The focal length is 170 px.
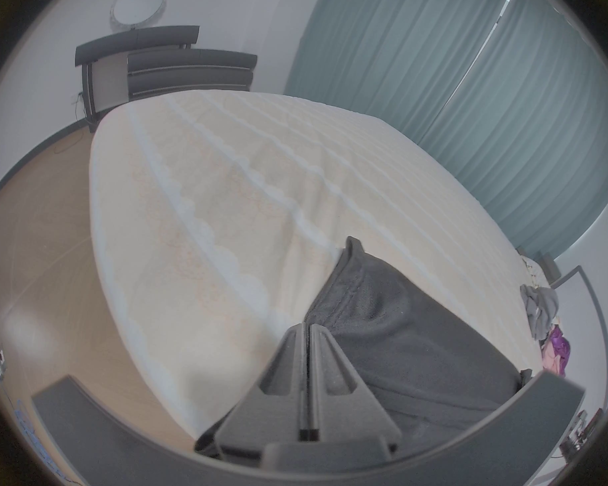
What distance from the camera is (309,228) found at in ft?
0.50

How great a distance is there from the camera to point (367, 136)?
0.44 m

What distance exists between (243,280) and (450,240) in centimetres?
33.2

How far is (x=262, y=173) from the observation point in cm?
17.5

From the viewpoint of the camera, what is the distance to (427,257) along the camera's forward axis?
0.19m

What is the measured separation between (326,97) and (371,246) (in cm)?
211.7

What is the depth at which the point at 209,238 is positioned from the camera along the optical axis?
0.12 metres

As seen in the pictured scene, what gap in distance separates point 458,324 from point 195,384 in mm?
231

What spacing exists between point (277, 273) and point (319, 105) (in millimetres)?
676

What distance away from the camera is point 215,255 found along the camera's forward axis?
11.0cm

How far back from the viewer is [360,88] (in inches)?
49.26

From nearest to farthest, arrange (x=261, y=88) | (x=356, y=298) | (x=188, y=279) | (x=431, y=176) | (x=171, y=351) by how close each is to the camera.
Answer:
(x=171, y=351) → (x=188, y=279) → (x=356, y=298) → (x=431, y=176) → (x=261, y=88)

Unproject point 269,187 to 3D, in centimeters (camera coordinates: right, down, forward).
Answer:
(-3.4, -5.5, 16.6)

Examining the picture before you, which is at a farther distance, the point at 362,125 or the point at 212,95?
the point at 362,125

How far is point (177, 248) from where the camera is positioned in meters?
0.10

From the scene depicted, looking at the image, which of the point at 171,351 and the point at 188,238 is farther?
the point at 188,238

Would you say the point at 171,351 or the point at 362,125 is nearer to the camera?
the point at 171,351

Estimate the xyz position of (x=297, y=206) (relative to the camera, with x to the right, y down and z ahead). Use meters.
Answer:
(-0.007, -0.035, 0.163)

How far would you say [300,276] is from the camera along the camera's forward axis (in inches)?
4.83

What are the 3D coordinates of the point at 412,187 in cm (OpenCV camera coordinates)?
(22.7, -11.6, 31.4)

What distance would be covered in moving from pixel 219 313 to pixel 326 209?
5.32 inches

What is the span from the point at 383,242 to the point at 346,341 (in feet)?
0.39

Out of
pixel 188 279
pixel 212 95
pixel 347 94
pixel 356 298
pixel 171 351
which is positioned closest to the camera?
pixel 171 351
